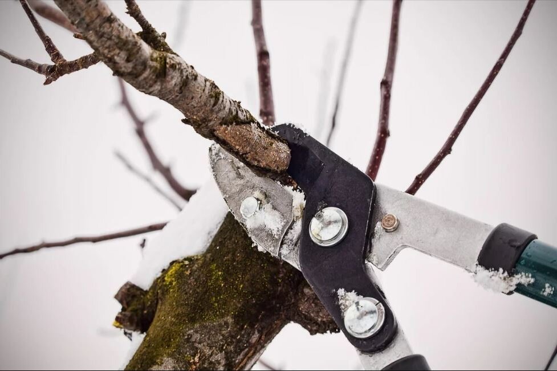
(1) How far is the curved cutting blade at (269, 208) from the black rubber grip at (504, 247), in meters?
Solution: About 0.166 meters.
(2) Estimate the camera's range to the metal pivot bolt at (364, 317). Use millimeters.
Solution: About 349 millimeters.
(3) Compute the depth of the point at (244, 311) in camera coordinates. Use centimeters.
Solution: About 38.0 centimeters.
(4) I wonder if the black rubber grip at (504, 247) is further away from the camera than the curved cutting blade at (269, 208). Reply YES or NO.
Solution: NO.
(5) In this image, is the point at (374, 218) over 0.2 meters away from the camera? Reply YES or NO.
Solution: YES.
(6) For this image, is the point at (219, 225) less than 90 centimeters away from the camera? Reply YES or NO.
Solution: YES.
